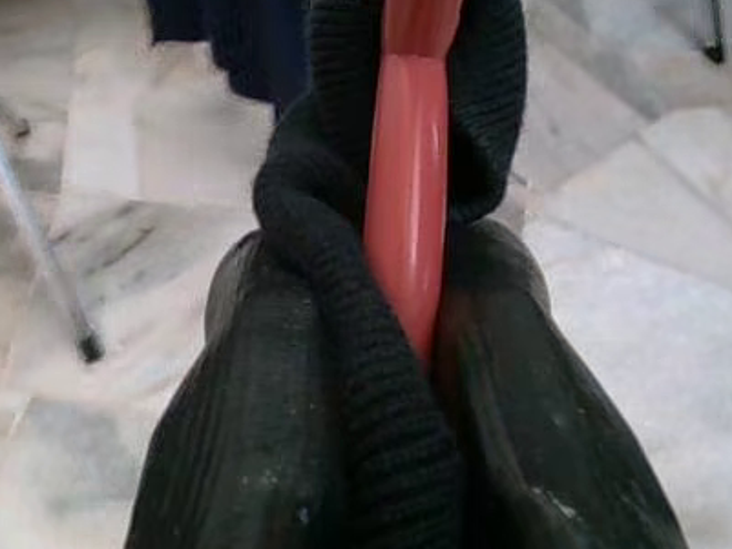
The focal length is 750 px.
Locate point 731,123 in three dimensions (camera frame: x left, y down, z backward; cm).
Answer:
(-51.2, -21.5, -105.3)

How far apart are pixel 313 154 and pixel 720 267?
93.9 cm

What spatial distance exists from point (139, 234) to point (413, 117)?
35.49 inches

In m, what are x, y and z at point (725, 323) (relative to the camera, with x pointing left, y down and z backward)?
(-0.411, 0.055, -0.879)

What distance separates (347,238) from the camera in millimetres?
73

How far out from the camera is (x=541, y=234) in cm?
93.9

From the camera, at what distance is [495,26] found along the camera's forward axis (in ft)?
0.263

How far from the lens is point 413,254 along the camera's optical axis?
0.237 feet

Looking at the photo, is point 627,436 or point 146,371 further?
point 146,371

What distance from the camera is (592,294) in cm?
89.3

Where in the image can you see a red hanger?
(418, 143)

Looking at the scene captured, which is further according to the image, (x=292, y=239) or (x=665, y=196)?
(x=665, y=196)

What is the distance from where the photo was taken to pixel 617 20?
1189 millimetres

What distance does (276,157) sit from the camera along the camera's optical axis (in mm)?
87

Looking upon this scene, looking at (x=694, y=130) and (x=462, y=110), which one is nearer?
(x=462, y=110)

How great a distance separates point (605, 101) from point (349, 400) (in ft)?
3.637

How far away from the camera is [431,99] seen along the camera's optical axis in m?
0.075

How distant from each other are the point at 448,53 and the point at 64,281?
2.582ft
